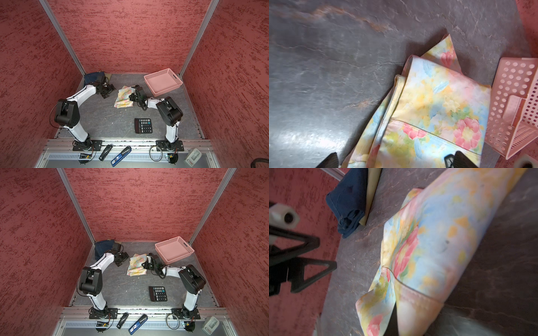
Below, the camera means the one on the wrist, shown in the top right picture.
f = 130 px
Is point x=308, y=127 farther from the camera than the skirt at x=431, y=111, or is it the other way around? The skirt at x=431, y=111, by depth.
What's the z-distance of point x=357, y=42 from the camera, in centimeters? Depth: 15.5 centimeters.
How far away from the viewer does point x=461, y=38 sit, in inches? It's 10.3 inches away.
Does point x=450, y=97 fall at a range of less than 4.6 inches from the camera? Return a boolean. False
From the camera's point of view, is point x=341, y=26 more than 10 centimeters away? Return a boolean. True
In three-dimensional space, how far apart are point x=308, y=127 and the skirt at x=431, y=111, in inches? Roughly 6.6 inches in a straight line.
